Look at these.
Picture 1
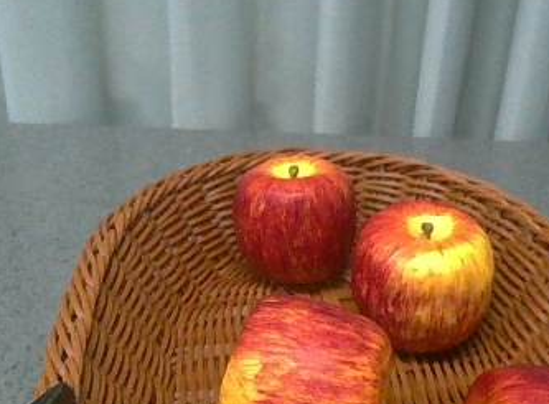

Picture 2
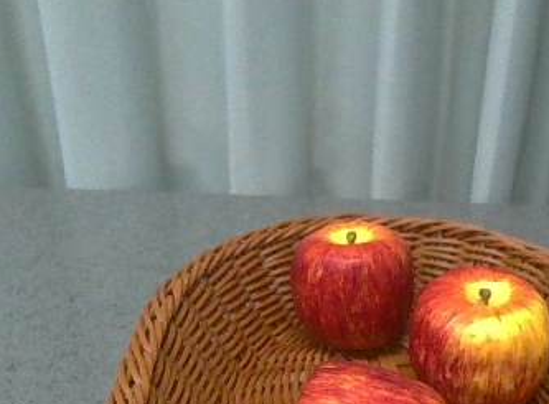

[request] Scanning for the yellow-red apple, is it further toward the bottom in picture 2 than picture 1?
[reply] Yes
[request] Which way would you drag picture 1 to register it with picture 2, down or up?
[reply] Down
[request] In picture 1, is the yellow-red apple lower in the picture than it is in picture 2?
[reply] No
